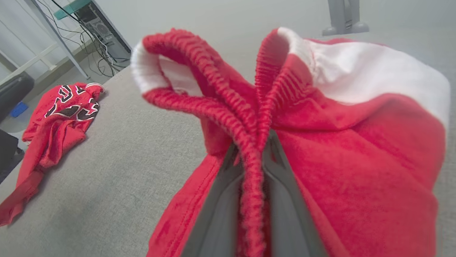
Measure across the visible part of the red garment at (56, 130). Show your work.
True size ≈ 25.5 cm
Edge pixels: (16, 215), (79, 83)
Size in pixels = √((79 − 16)² + (215 − 83)²) = 146 px
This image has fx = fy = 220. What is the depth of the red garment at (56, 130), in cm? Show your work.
Distance from the camera = focal length × true size / size in pixels = 220 × 25.5 / 146 = 38.4 cm
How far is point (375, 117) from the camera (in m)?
0.128
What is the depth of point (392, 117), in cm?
12.6
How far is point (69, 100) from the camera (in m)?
0.424
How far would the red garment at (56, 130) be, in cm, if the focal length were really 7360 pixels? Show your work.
Distance from the camera = focal length × true size / size in pixels = 7360 × 25.5 / 146 = 1285.5 cm
